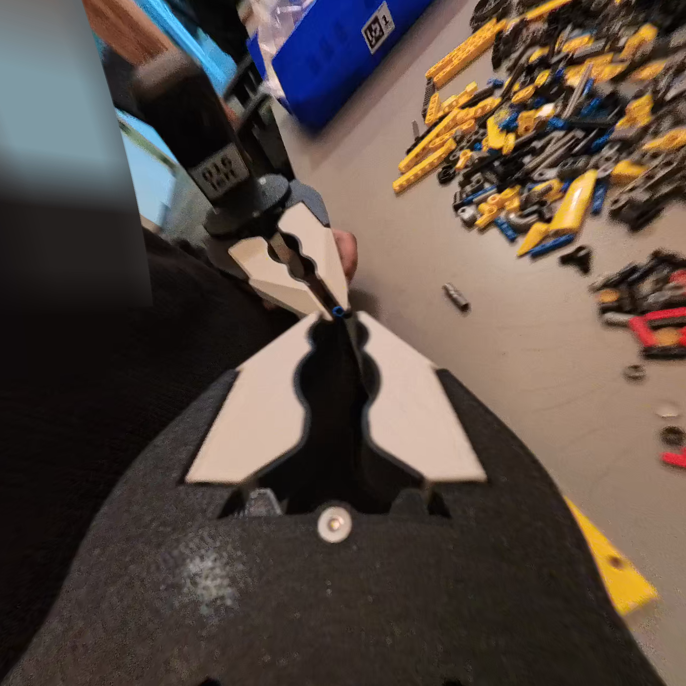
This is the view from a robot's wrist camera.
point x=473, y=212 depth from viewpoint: 22 centimeters
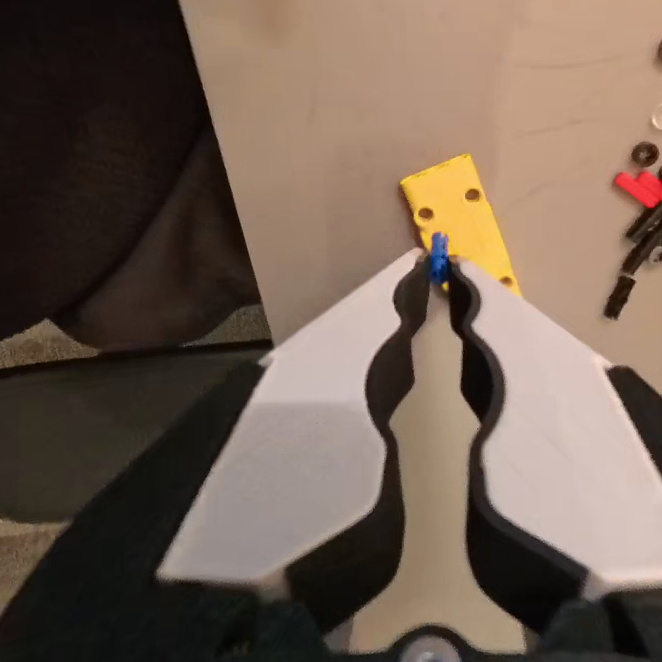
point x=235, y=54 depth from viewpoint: 17 centimeters
